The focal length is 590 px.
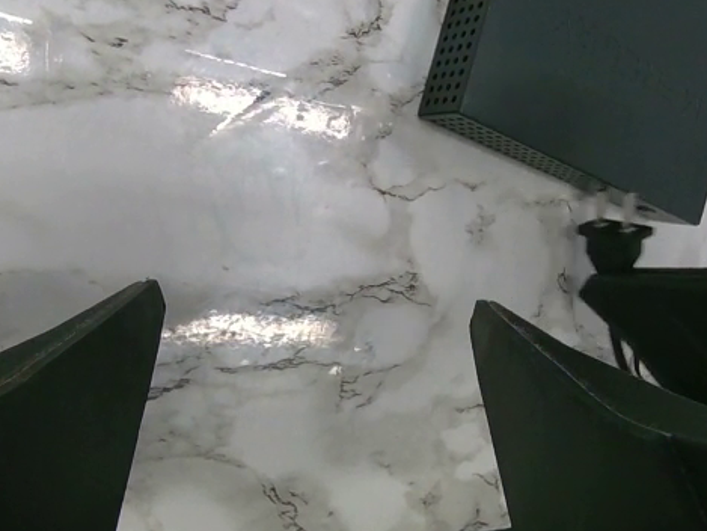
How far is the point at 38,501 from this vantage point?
9.1 cm

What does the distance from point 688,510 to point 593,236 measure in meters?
0.222

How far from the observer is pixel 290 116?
200 millimetres

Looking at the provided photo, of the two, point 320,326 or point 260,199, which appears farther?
point 320,326

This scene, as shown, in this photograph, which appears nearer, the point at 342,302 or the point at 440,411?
the point at 342,302

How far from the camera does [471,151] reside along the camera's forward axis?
241 mm

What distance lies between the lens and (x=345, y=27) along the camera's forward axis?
204 millimetres

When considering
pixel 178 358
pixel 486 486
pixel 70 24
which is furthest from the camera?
pixel 486 486

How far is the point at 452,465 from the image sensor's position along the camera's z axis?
26.7cm

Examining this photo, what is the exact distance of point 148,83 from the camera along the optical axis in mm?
175

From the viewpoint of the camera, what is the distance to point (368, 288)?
228 millimetres

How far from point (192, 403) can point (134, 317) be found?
0.077m

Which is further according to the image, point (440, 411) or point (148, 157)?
point (440, 411)

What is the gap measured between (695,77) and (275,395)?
0.753ft

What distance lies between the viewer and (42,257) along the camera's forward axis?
0.169m

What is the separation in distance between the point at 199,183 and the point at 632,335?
0.616 ft

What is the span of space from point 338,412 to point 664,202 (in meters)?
0.173

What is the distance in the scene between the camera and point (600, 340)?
30.3cm

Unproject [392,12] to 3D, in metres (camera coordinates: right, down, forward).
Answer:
(0.014, -0.092, 0.212)

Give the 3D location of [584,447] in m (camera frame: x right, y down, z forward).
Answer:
(0.032, 0.025, 0.084)

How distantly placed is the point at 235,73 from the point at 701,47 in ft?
0.689

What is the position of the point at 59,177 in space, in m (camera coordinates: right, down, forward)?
(-0.086, -0.026, 0.168)

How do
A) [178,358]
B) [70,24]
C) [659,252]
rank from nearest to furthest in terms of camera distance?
[70,24]
[178,358]
[659,252]
